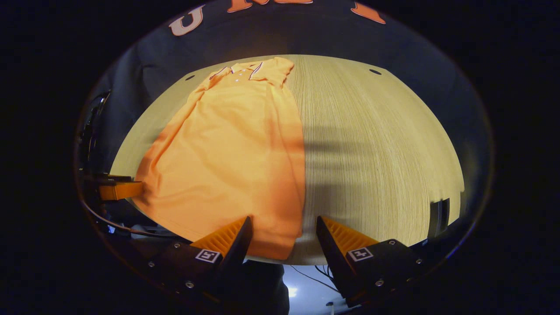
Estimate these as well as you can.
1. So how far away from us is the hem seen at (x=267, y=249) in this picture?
roughly 4.6 inches
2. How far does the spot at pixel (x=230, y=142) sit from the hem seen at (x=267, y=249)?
roughly 6.4 inches
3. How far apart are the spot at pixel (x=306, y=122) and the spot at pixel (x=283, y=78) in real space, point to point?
roughly 7.1 inches
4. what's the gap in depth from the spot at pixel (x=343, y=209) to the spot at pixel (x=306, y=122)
roughly 2.7 inches
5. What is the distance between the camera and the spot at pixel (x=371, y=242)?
roughly 3.0 inches
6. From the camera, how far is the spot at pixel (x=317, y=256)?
roughly 4.4 inches
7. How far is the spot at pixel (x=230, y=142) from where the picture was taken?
roughly 7.5 inches
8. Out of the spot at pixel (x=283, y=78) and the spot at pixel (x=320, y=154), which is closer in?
the spot at pixel (x=320, y=154)
